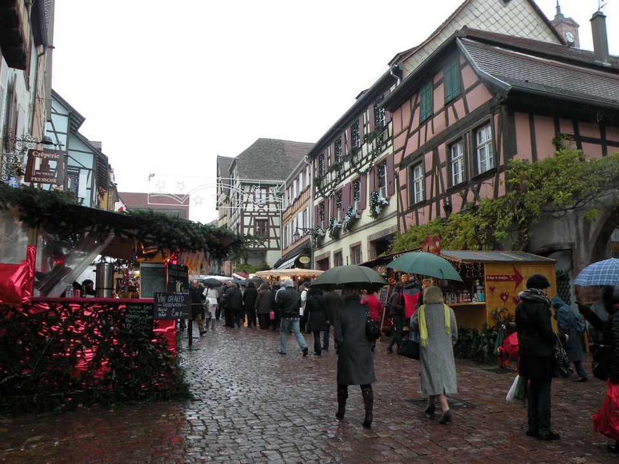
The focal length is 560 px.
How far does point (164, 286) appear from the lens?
9.77 metres

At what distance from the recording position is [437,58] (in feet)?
56.6

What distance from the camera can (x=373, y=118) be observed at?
22989 mm

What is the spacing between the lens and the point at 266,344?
13858 mm

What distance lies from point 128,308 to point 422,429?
3.92m

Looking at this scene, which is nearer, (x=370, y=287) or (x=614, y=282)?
(x=614, y=282)

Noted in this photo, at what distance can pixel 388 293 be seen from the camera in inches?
592

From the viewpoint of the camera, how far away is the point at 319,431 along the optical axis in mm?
5680

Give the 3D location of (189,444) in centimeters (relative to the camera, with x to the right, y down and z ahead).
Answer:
(-112, 198, 522)

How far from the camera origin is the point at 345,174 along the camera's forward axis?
1023 inches

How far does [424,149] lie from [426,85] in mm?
2109

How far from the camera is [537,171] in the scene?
12.7 meters

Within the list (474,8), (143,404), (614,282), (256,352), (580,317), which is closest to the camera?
(614,282)

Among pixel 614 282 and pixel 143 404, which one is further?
pixel 143 404

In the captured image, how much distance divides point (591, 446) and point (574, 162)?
852 cm

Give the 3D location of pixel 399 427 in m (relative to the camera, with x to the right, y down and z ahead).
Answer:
(0.94, 2.05, 5.87)

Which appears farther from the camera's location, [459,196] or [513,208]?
[459,196]

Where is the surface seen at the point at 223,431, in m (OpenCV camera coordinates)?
(-0.87, 2.03, 5.69)

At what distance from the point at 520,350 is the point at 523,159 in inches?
359

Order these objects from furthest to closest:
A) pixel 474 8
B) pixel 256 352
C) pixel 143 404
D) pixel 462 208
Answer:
1. pixel 474 8
2. pixel 462 208
3. pixel 256 352
4. pixel 143 404

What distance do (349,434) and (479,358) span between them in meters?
6.11

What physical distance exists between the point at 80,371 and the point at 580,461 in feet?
18.0

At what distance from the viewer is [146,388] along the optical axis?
23.1ft
